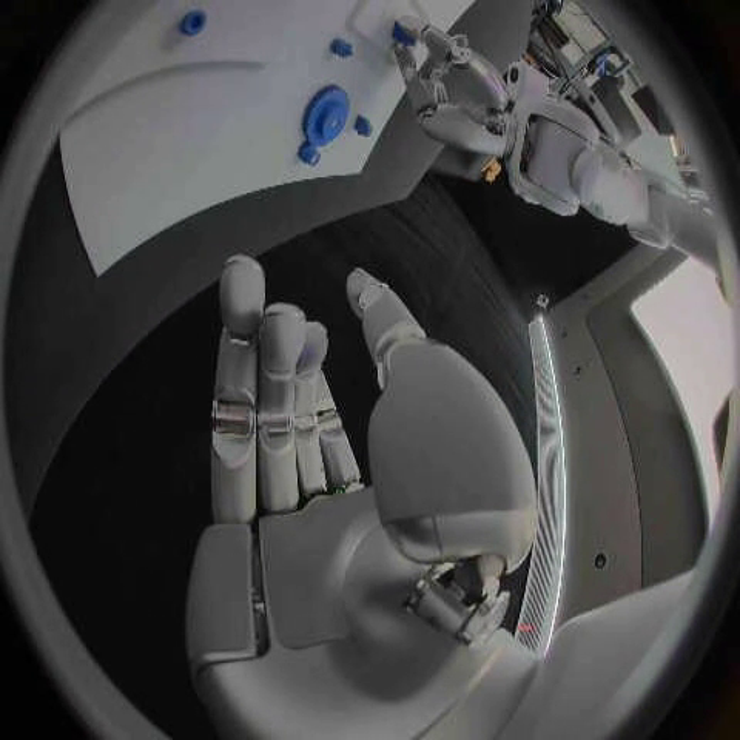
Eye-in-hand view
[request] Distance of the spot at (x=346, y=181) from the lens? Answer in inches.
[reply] 12.6
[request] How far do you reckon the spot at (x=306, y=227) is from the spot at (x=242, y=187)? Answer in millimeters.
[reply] 186
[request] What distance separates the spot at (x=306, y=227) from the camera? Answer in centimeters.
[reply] 33.8
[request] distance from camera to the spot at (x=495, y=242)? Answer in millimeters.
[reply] 2162
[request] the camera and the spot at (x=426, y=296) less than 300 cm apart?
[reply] yes
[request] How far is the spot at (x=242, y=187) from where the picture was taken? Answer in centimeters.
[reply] 16.2
